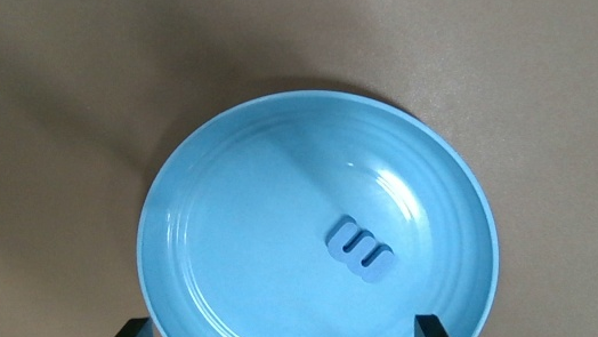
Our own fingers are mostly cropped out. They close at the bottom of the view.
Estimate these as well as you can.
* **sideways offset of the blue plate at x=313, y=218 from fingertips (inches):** 0.4 right
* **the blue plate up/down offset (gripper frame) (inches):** 0.6 up
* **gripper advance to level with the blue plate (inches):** 3.6
